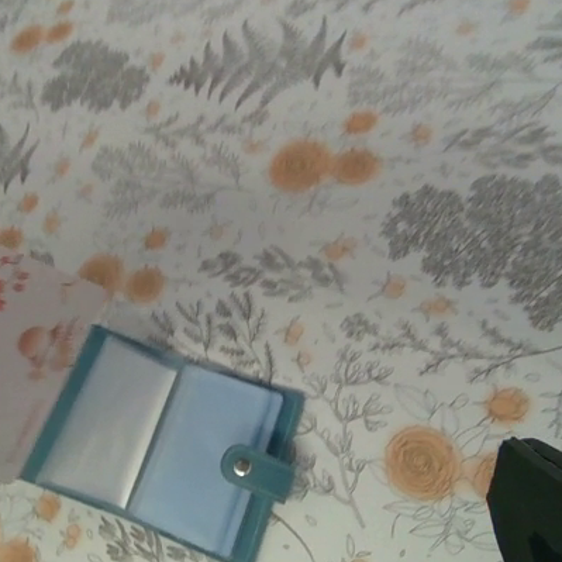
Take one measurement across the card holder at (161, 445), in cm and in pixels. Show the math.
Real size ≈ 9.9 cm
Edges: (138, 521), (203, 367)
Size in the image = √((203 - 138)² + (521 - 367)²) = 167 px
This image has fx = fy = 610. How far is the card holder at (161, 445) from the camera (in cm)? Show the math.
Depth = focal length · real size / size in the image = 610 · 9.9 / 167 = 36.2 cm
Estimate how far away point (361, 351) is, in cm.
36.8
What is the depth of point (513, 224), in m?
0.370
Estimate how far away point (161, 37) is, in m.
0.567
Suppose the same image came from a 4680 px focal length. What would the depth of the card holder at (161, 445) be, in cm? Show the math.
Depth = focal length · real size / size in the image = 4680 · 9.9 / 167 = 277.4 cm
